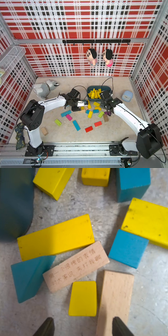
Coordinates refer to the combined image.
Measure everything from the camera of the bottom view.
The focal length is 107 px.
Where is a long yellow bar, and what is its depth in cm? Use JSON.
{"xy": [56, 237], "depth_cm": 11.9}
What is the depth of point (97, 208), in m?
0.123
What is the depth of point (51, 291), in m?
0.123
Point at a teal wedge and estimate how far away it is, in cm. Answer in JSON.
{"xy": [29, 276], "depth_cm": 11.0}
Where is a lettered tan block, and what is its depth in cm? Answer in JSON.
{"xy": [76, 267], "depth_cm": 11.6}
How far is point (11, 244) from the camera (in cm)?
14.9
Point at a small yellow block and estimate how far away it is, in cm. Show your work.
Pixel: (82, 298)
Edges: (70, 298), (96, 298)
Span in the image = 96 - 70 = 26 px
True span ≈ 2.9 cm
Distance from the camera = focal length · true span / span in the image = 107 · 2.9 / 26 = 11.9 cm
